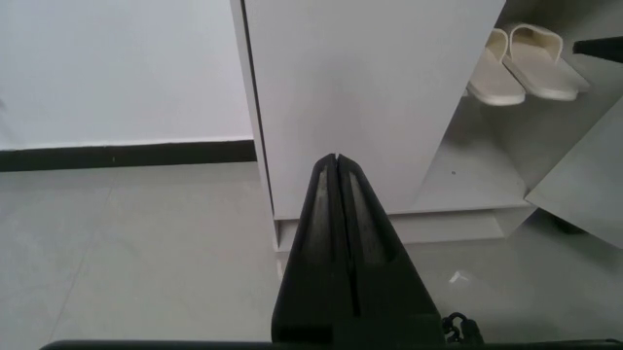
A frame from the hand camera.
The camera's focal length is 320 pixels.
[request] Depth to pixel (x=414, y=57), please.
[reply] I'd say 14.1 inches.
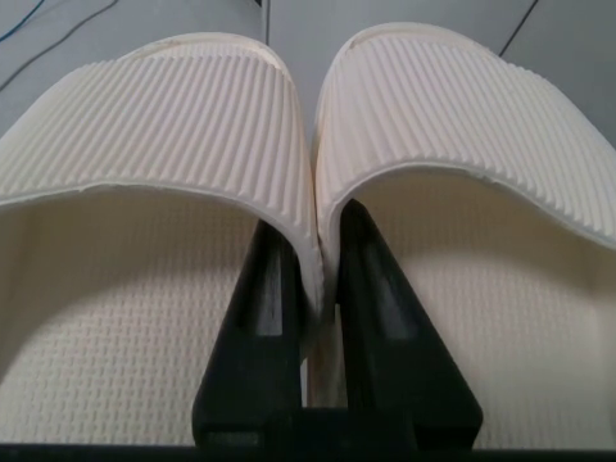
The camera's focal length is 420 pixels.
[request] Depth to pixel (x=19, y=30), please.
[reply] I'd say 36.1 inches.
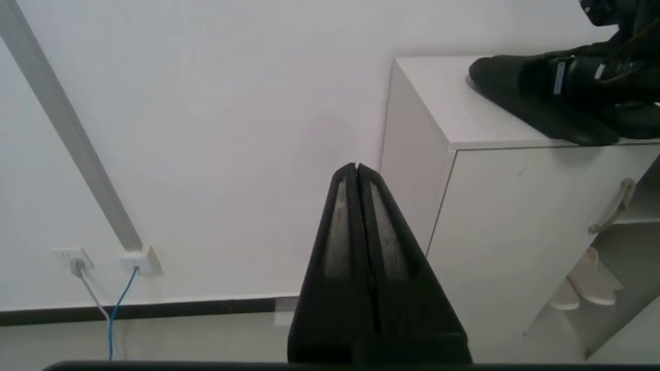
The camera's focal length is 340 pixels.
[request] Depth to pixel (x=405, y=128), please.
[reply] I'd say 21.4 inches.
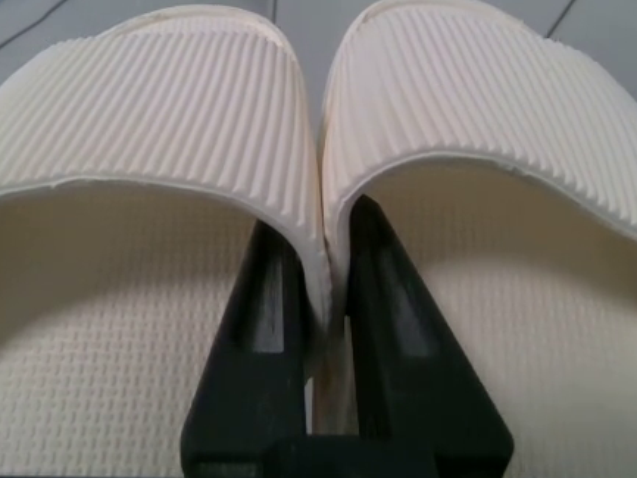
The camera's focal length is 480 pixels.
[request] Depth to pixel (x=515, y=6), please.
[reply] I'd say 11.8 inches.
